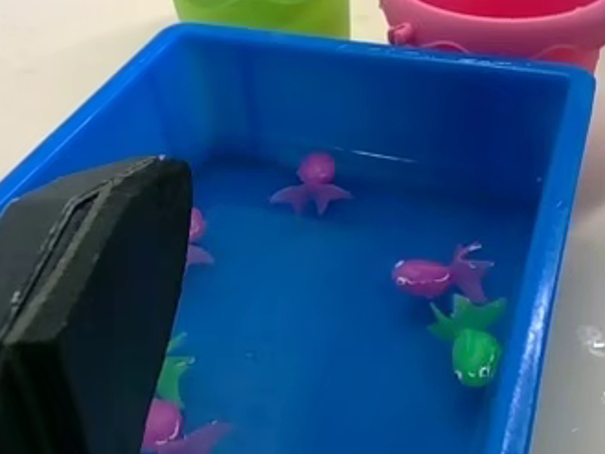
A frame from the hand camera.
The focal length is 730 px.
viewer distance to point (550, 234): 21.2 cm
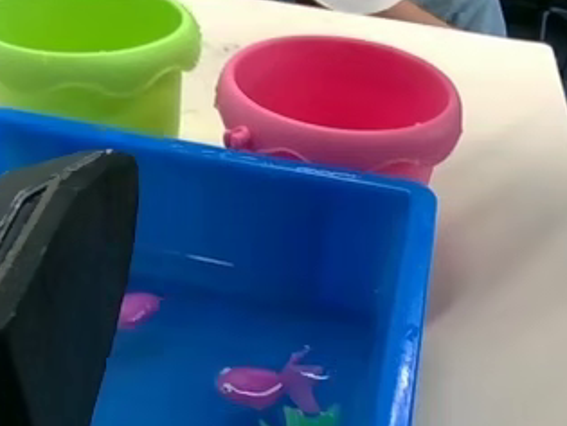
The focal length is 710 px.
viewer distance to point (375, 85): 36.9 cm
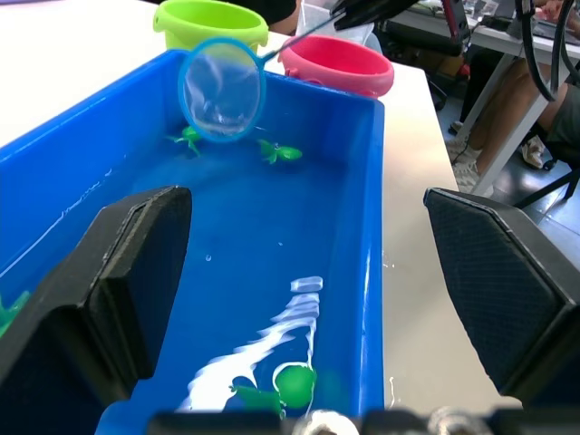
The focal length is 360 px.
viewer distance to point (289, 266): 22.8 cm
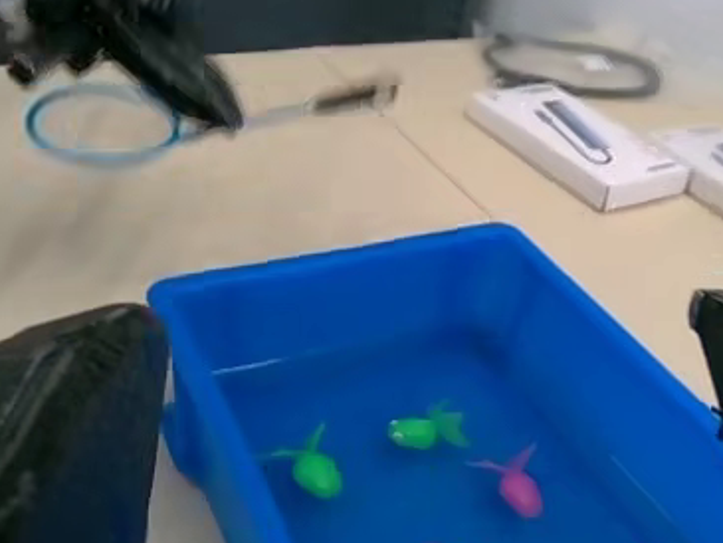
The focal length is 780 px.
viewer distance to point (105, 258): 48.8 cm
